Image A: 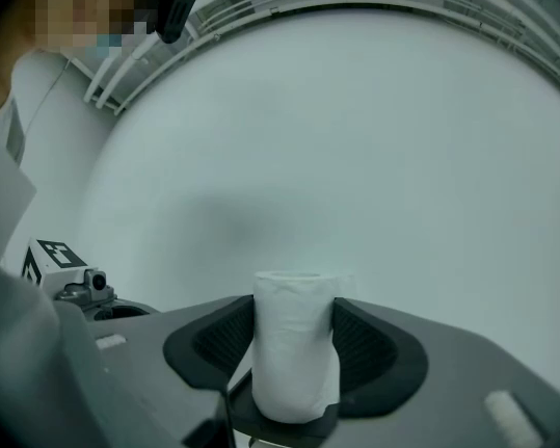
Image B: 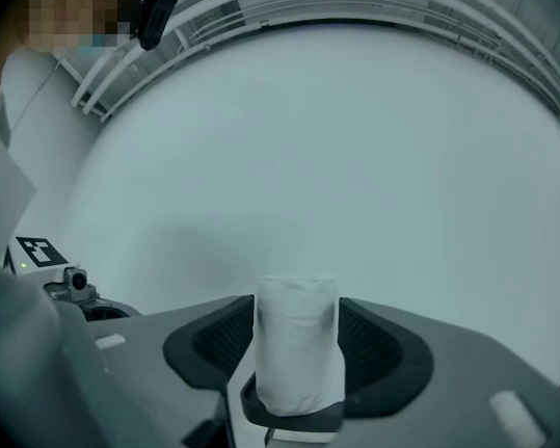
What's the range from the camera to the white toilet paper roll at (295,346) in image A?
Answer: ~8.1 centimetres
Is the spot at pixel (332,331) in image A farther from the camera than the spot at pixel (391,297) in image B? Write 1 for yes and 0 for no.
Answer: 0
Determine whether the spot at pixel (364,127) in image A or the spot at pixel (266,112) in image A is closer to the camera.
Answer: the spot at pixel (364,127) in image A
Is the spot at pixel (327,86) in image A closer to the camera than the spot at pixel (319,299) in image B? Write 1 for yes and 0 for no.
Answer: 0
